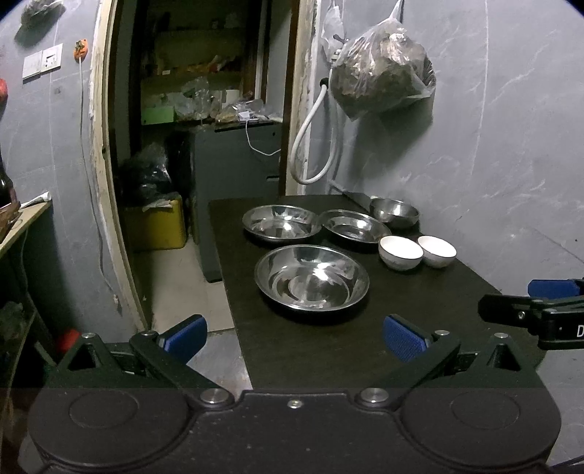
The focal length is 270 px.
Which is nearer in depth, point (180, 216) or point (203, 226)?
Point (203, 226), by the look of it.
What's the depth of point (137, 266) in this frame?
I'd estimate 1.65 m.
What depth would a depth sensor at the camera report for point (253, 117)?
1.35 m from the camera.
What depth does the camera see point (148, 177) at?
It's about 1.61 m away.
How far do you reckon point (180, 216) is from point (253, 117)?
0.86 m
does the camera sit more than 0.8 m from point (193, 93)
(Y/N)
Y.
